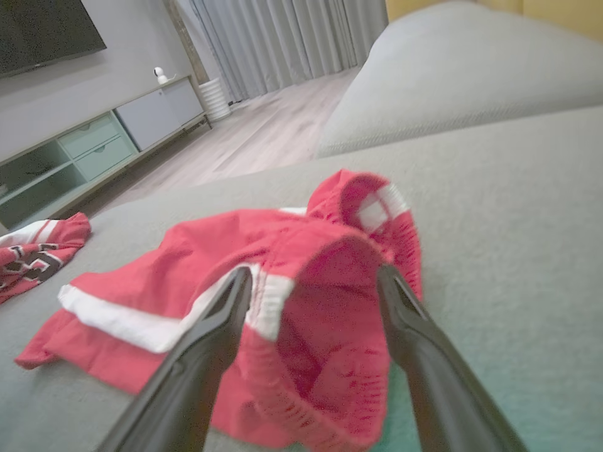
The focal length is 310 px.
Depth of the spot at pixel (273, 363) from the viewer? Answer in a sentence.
In camera coordinates, the spot at pixel (273, 363) has a depth of 101 millimeters.
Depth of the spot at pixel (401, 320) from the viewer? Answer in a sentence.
In camera coordinates, the spot at pixel (401, 320) has a depth of 82 millimeters.
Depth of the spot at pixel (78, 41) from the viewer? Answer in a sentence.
In camera coordinates, the spot at pixel (78, 41) has a depth of 2266 millimeters.
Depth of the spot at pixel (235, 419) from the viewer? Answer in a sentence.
In camera coordinates, the spot at pixel (235, 419) has a depth of 142 millimeters.
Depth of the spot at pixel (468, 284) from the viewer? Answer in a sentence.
In camera coordinates, the spot at pixel (468, 284) has a depth of 164 millimeters.
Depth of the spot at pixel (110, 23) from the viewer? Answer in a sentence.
In camera coordinates, the spot at pixel (110, 23) has a depth of 2592 millimeters.
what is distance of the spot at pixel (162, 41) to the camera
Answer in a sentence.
The camera is separated from the spot at pixel (162, 41) by 3051 millimeters.
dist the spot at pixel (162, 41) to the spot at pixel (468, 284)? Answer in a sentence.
The Euclidean distance from the spot at pixel (162, 41) to the spot at pixel (468, 284) measures 3663 millimeters.
